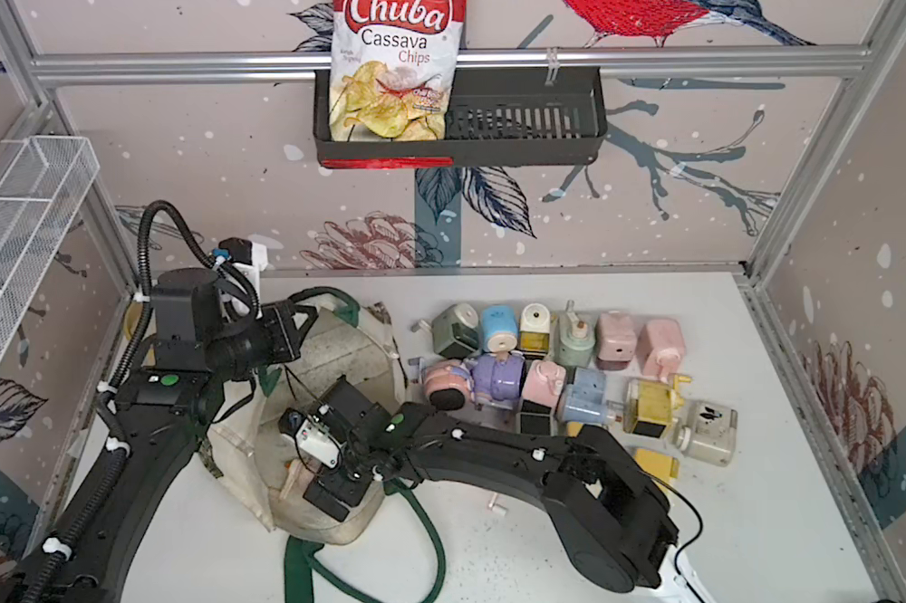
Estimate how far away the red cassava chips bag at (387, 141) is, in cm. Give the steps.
True size ≈ 15.8 cm
Edge pixels: (330, 141), (444, 141)
Size in the image = 444 - 330 = 114 px
Focal length ≈ 660 px
Depth = focal length × true size / size in the image = 660 × 15.8 / 114 = 91.5 cm
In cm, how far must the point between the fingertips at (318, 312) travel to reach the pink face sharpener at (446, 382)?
26.4
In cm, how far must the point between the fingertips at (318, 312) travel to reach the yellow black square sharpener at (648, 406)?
52.1
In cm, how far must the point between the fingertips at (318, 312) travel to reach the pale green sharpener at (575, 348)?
44.3
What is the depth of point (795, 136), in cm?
106.7
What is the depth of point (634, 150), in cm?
109.9
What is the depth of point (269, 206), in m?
1.168
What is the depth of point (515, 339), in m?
1.052
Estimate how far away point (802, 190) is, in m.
1.116
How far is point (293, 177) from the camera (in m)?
1.127
